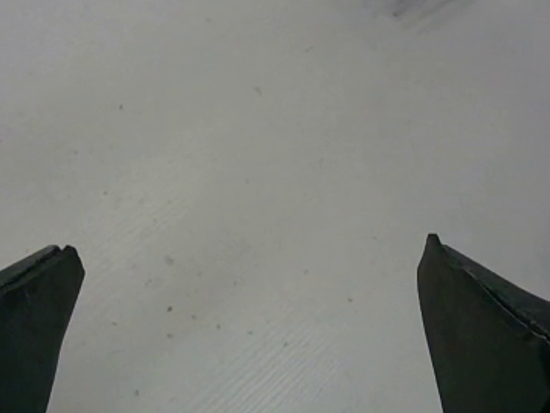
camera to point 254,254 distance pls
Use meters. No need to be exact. 0.39
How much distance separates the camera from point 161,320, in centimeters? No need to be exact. 35
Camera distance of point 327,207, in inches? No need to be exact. 17
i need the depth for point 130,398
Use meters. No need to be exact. 0.33
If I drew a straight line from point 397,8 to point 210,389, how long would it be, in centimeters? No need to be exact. 36
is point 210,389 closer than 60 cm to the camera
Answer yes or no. yes
